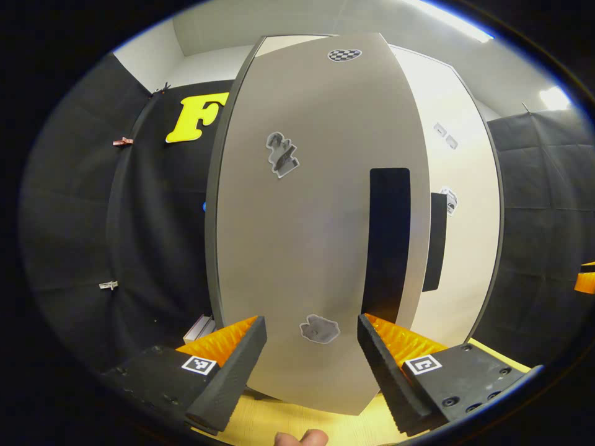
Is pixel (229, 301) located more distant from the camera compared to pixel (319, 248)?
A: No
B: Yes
B
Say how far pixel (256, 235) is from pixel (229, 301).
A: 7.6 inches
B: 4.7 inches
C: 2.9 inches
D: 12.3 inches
B
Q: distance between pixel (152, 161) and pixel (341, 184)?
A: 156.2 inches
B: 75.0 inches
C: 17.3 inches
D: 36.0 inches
D
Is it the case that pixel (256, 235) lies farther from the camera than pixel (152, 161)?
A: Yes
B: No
B
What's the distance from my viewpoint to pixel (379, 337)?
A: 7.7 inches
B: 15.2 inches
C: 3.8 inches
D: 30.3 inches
C
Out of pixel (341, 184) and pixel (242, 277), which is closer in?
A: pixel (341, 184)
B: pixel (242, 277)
A
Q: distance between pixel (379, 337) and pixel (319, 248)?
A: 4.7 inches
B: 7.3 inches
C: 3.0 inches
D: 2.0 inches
A
